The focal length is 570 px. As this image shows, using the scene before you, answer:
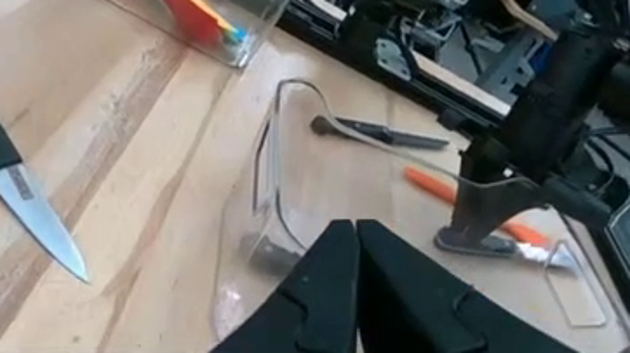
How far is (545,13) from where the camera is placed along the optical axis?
7.354 ft

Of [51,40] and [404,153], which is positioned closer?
[51,40]

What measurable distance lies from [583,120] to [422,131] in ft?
0.84

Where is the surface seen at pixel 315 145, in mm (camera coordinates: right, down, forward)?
(1, -31, 546)

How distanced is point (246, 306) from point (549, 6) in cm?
224.0

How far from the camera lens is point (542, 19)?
2.25m

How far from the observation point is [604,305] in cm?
60.4

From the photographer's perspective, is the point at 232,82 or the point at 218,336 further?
the point at 232,82

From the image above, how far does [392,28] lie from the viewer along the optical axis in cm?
72.2

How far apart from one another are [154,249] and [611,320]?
1.565 ft

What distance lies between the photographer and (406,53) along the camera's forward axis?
756 millimetres

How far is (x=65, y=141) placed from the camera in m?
0.38

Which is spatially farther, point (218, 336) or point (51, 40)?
point (51, 40)

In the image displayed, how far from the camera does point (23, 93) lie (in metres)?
0.39

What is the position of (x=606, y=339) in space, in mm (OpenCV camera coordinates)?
(282, 157, 556)

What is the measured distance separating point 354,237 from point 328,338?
3.4 cm

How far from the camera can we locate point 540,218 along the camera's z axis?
2.237ft

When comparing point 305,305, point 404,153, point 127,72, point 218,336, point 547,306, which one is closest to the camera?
point 305,305

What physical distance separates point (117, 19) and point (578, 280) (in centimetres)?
54.8

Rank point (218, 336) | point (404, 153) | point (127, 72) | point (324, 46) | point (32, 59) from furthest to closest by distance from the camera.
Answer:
point (324, 46) > point (404, 153) > point (127, 72) > point (32, 59) > point (218, 336)

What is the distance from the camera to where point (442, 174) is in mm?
637

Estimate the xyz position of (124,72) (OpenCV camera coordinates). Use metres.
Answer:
(-0.164, -0.090, 0.470)

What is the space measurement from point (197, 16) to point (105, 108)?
0.554 feet
